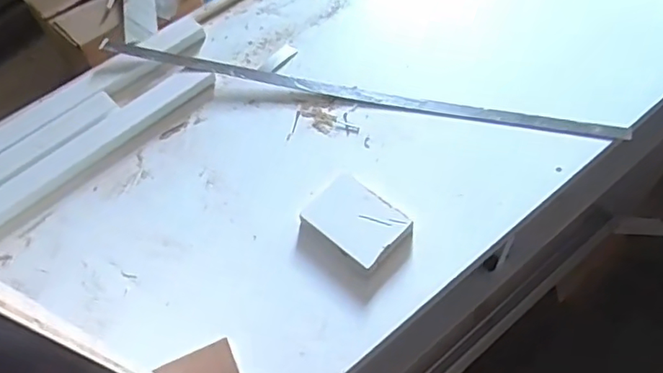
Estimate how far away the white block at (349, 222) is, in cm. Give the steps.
Edges: (320, 192), (392, 250)
Real size ≈ 10.9 cm
Apparent size = √((392 − 320)² + (250 − 192)²) = 92 px
Focal length ≈ 570 px
Distance from the camera = focal length × real size ÷ apparent size = 570 × 10.9 ÷ 92 = 67.5 cm
